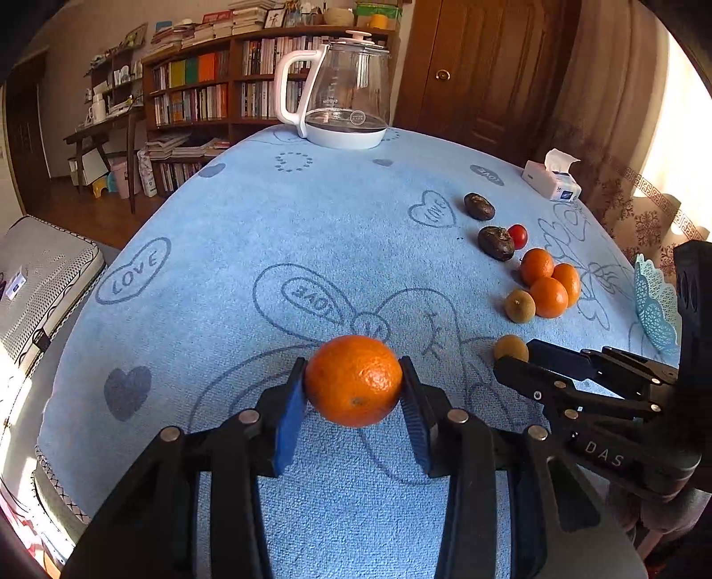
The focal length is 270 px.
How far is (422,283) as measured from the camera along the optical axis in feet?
0.70

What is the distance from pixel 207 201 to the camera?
242 mm

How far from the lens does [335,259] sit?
0.22 meters

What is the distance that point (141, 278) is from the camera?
0.17 meters

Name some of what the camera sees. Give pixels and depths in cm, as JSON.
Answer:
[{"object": "orange", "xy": [354, 381], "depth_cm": 9.6}]

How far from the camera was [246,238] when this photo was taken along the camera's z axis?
21.7 centimetres

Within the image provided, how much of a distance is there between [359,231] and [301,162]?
15.4cm

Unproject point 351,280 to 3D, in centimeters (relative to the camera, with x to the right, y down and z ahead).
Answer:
(-0.1, -1.0, 20.5)

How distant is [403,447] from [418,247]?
17.3 centimetres

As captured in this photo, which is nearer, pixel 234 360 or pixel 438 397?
pixel 438 397

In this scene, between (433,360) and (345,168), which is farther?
(345,168)

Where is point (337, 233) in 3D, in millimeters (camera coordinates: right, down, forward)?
(-14, -55, 241)

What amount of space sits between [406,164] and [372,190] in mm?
117

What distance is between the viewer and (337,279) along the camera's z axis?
8.02 inches

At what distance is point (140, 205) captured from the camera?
1.47 metres

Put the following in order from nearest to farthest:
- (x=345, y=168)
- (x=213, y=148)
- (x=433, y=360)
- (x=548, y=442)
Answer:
(x=548, y=442) → (x=433, y=360) → (x=345, y=168) → (x=213, y=148)

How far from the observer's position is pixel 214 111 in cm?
120.7

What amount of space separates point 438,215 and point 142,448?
333 millimetres
